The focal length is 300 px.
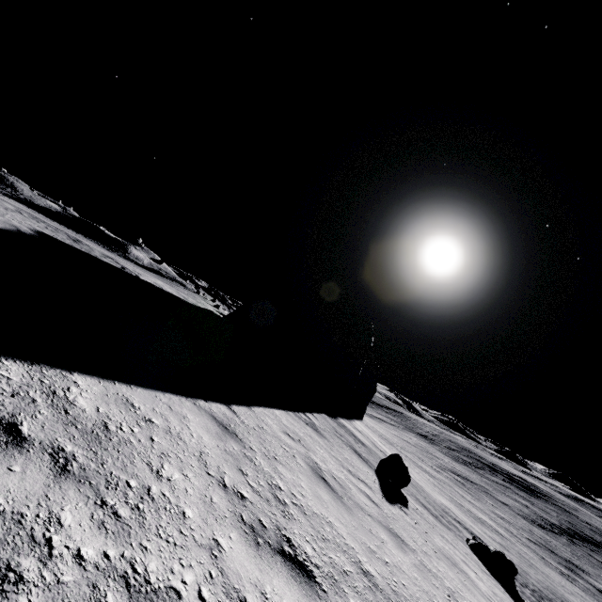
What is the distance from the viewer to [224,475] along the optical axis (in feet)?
11.7

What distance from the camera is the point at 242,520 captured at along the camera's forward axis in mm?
3047

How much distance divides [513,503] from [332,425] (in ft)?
130

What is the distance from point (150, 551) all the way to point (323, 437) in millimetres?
8299

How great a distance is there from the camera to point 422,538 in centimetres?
719

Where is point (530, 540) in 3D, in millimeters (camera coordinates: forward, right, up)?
(25312, 19261, -20131)

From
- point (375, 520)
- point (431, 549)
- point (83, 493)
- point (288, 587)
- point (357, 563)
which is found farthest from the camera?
point (431, 549)

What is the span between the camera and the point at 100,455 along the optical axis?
246cm

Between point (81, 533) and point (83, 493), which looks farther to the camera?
point (83, 493)

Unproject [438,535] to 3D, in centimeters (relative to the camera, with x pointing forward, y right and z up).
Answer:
(897, 411, -699)

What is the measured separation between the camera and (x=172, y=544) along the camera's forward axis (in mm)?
2209

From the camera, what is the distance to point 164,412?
385cm

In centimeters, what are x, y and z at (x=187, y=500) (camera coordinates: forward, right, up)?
(273, -103, -181)

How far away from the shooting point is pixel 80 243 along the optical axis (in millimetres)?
15438

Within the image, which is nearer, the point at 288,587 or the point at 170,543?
the point at 170,543

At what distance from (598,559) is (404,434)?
24917mm

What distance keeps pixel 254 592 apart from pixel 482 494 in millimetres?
41541

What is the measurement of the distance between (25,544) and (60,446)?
0.80m

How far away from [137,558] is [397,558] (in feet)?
16.1

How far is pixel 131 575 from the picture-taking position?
5.93 ft

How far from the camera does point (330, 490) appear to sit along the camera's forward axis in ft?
18.8

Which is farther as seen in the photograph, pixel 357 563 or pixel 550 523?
pixel 550 523

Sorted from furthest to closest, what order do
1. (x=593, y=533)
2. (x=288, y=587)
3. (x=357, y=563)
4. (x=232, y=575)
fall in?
(x=593, y=533) > (x=357, y=563) > (x=288, y=587) > (x=232, y=575)
